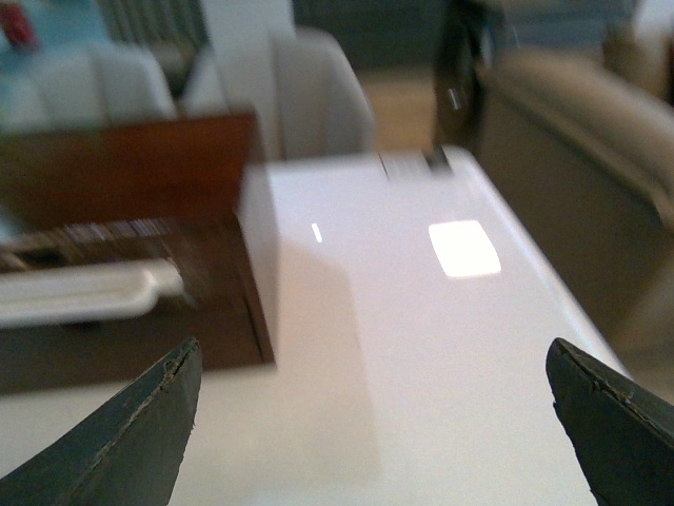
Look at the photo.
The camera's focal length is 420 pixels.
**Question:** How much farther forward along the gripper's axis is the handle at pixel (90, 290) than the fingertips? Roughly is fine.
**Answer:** 209 millimetres.

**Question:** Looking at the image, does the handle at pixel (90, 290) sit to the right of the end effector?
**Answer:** No.

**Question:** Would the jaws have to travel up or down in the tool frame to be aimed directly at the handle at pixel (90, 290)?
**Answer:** Down.

